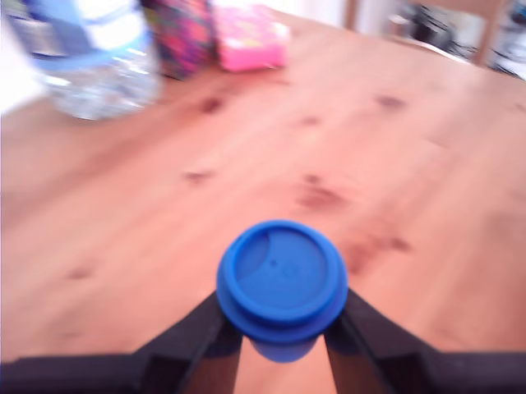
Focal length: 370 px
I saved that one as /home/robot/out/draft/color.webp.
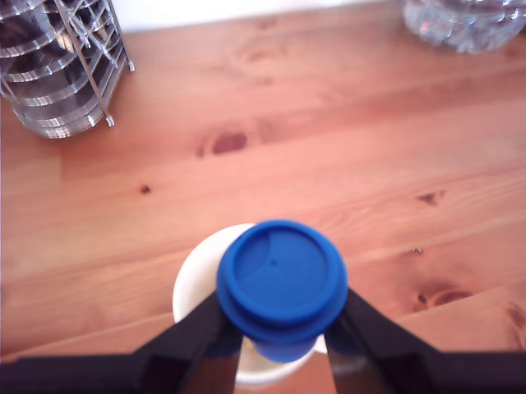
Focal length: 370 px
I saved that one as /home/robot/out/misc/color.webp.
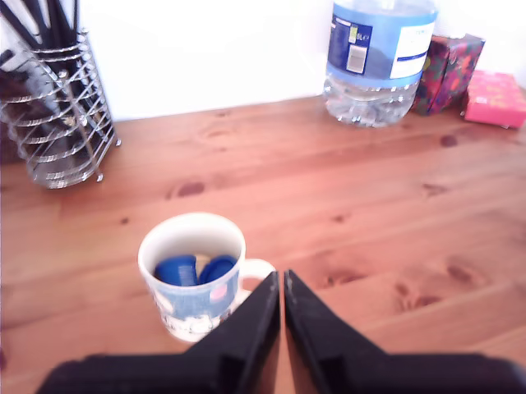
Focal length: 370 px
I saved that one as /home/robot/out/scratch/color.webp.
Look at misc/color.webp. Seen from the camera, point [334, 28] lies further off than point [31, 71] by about 19.3 centimeters.
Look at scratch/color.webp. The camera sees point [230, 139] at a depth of 58.6 centimeters.
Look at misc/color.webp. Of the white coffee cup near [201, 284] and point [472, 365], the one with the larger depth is the white coffee cup near [201, 284].
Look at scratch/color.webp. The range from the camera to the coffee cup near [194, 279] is 30.4 centimeters.
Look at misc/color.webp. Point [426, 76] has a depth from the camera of 43.7 centimeters.
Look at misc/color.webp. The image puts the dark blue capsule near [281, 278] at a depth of 9.5 centimeters.
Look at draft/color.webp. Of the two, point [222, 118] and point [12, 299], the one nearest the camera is point [12, 299].
